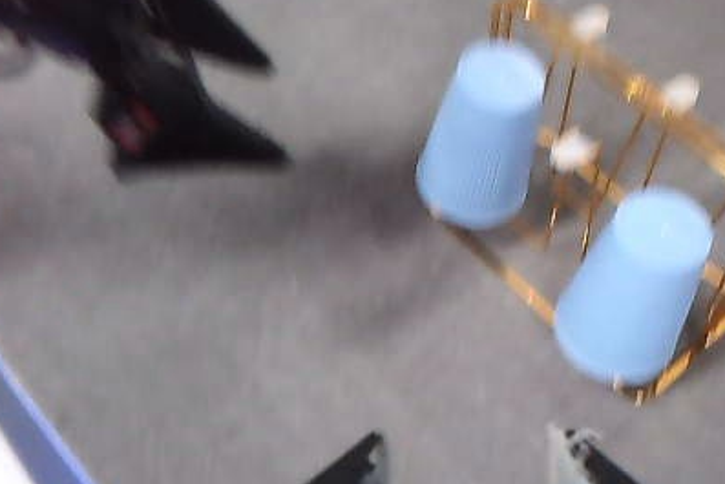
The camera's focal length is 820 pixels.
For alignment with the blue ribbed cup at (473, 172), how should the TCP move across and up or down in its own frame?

Left 0.6 centimetres; down 4.7 centimetres.

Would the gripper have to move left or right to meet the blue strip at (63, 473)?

Left.

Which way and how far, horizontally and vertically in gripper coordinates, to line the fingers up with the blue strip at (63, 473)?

Left 25.1 centimetres; down 20.7 centimetres.

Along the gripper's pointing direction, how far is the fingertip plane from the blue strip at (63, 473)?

30.7 centimetres.

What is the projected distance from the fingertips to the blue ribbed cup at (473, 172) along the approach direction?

40.7 centimetres.

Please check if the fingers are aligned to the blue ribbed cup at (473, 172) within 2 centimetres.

Nope.

